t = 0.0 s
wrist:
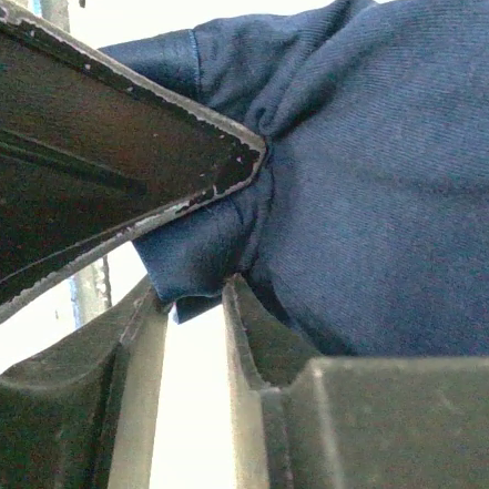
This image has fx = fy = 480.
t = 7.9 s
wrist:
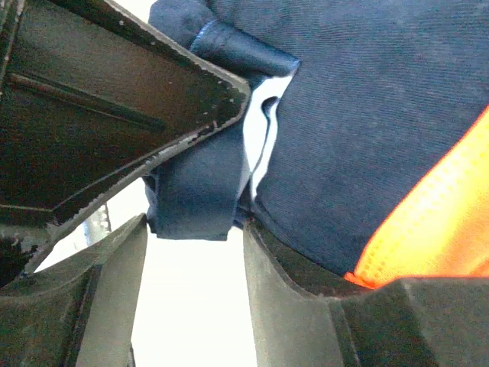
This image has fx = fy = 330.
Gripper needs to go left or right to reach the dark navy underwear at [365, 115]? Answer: Right
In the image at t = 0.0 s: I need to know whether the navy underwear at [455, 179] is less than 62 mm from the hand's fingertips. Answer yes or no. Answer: No
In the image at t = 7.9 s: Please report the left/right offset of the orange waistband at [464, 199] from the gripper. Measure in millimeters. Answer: Right 62 mm
